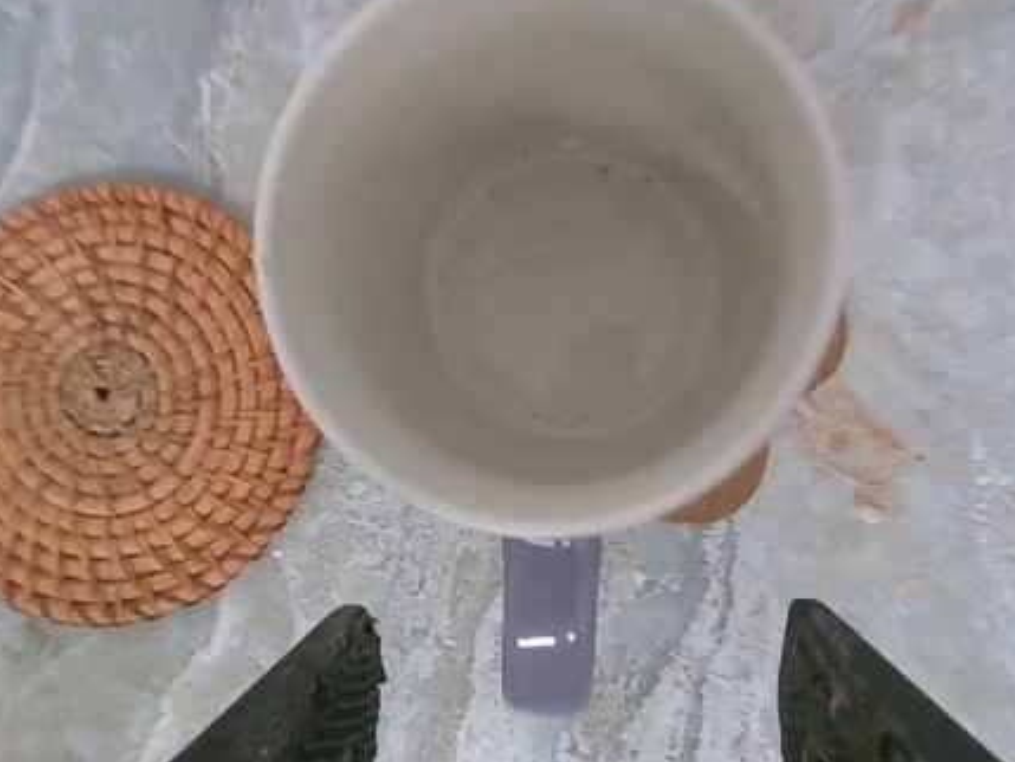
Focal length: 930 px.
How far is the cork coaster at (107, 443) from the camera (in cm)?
22.8
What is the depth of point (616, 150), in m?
0.210
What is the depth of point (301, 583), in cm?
22.4
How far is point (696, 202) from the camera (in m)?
0.205
